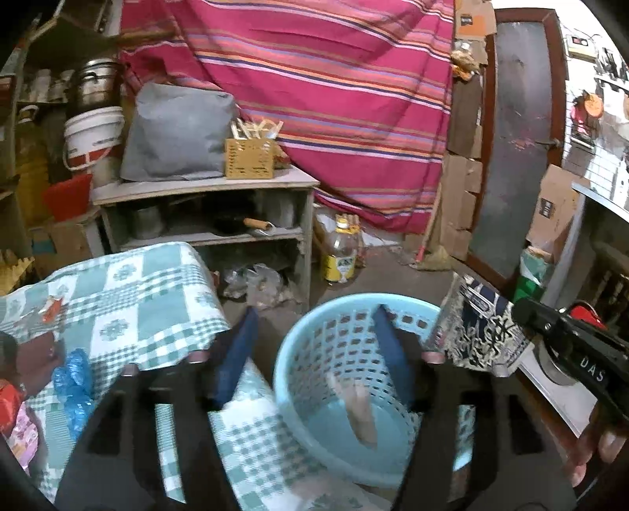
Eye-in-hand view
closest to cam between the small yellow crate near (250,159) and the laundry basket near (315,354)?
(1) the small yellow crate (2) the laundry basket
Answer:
(2)
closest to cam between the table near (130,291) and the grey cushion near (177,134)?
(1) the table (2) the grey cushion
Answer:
(1)
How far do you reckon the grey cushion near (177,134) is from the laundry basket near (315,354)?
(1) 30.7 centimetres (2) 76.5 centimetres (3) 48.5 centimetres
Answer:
(2)
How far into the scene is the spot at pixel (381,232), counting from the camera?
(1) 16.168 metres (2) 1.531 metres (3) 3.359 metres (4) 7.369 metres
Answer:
(2)
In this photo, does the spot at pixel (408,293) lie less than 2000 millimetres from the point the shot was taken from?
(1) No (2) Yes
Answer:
(2)
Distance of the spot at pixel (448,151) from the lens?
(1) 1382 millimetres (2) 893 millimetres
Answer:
(1)
